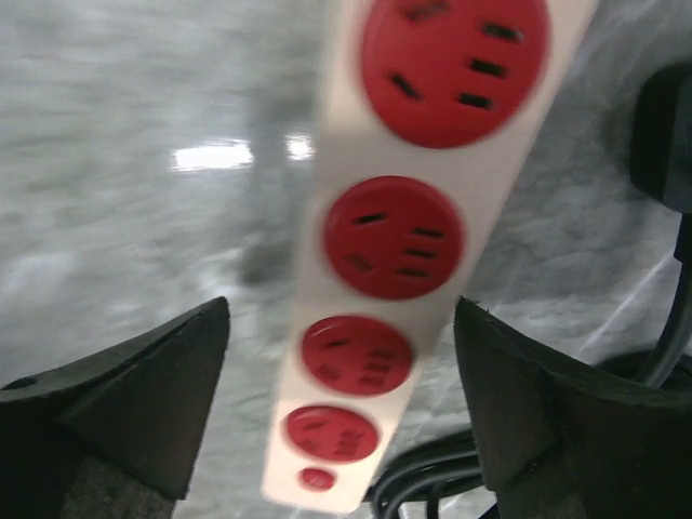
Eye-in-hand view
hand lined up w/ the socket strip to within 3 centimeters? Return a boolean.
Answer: False
